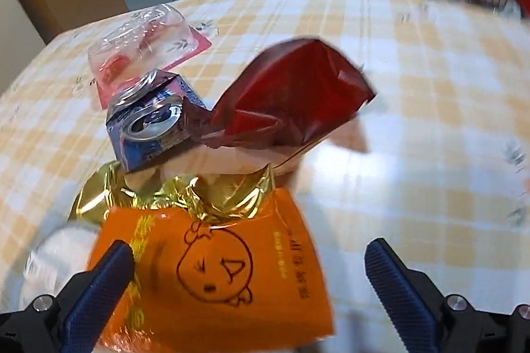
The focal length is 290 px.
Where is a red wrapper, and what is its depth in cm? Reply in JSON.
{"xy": [300, 89], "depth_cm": 16.6}
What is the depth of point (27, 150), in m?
0.280
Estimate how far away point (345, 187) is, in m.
0.166
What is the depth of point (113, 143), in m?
0.235
